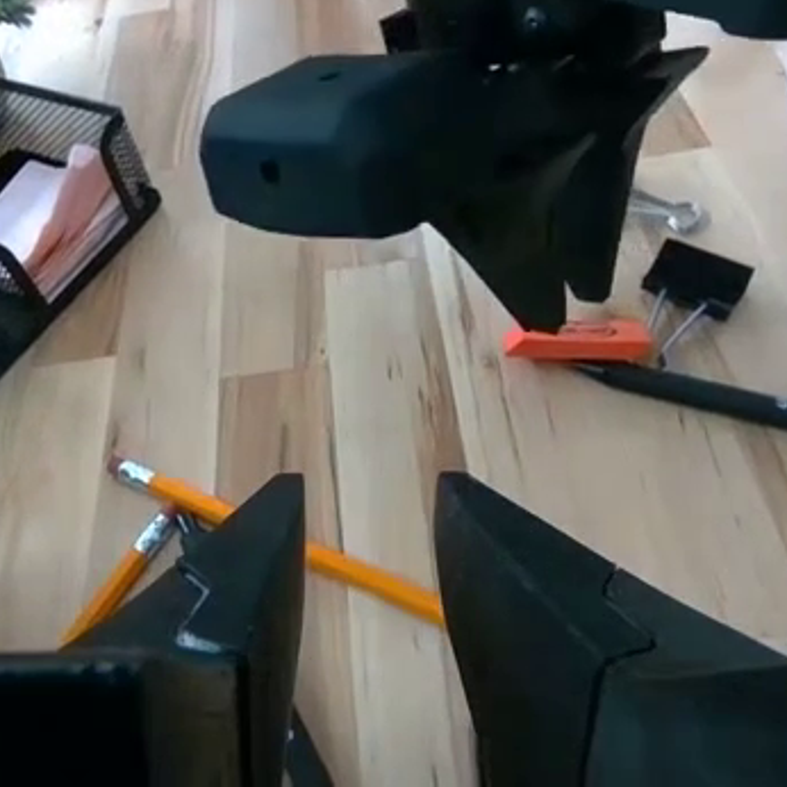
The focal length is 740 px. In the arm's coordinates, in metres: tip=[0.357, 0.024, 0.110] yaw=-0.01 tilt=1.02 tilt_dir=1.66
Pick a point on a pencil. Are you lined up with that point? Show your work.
Pencil: at (353, 572)
Spot straight below the gripper: (431, 726)
Error right in the picture ≈ -0.019 m
Error up in the picture ≈ 0.044 m
Picture right, in the arm's axes = (cos(yaw), sin(yaw)) = (cos(-0.01), sin(-0.01)) = (1.000, -0.010)
Picture up, in the arm's axes = (-sin(yaw), cos(yaw)) = (0.010, 1.000)
Move = error right × picture right + error up × picture up = -0.019 × (1.000, -0.010) + 0.044 × (0.010, 1.000) = (-0.019, 0.044) m
Target = tip + move = (0.357, 0.024) + (-0.019, 0.044) = (0.338, 0.068) m
Distance to move = √((-0.019)² + 0.044²) = 0.048 m
Lined up (within 0.02 m)? 0.048 ≥ 0.02, so no
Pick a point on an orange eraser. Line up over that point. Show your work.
Orange eraser: at (592, 340)
Spot straight below the gripper: (431, 726)
Error right in the picture ≈ 0.068 m
Error up in the picture ≈ 0.118 m
Picture right, in the arm's axes = (cos(yaw), sin(yaw)) = (cos(-0.01), sin(-0.01)) = (1.000, -0.010)
Picture up, in the arm's axes = (-sin(yaw), cos(yaw)) = (0.010, 1.000)
Move = error right × picture right + error up × picture up = 0.068 × (1.000, -0.010) + 0.118 × (0.010, 1.000) = (0.069, 0.117) m
Target = tip + move = (0.357, 0.024) + (0.069, 0.117) = (0.426, 0.141) m
Distance to move = √(0.069² + 0.117²) = 0.136 m
Lined up before the move (within 0.02 m)? 0.136 ≥ 0.02, so no
